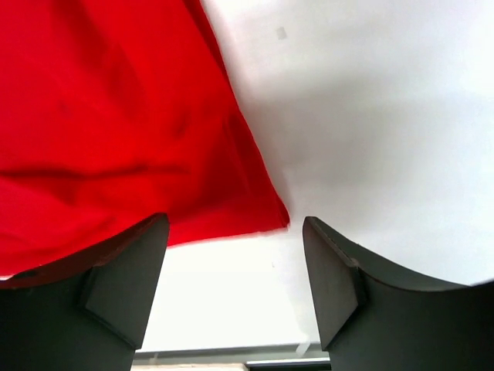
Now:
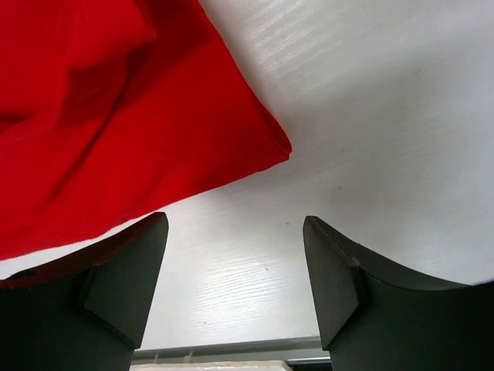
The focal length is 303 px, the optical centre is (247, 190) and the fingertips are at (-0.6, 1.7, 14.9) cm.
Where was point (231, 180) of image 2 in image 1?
[234, 234]
